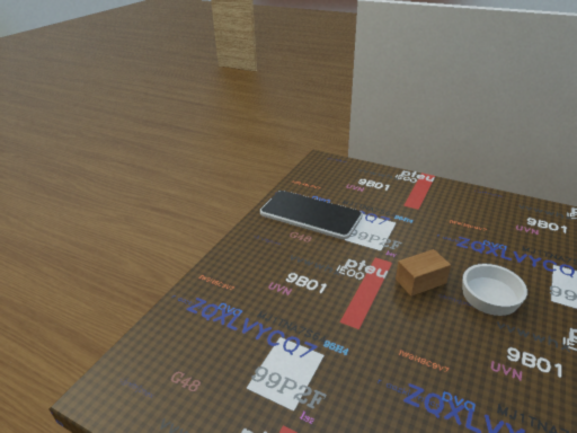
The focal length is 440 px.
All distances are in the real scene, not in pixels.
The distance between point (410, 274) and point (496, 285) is 11.6 centimetres.
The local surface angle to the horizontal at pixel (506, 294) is 1 deg.
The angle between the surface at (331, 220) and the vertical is 90 deg.
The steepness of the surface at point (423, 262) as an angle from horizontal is 0 deg.
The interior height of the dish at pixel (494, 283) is 1.7 centimetres.
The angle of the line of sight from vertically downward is 54 deg.
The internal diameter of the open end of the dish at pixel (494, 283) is 6.5 centimetres.
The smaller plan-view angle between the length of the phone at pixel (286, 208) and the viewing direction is 62 deg.
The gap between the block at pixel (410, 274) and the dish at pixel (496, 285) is 1.7 centimetres.
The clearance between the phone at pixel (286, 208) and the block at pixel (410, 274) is 9.8 centimetres.
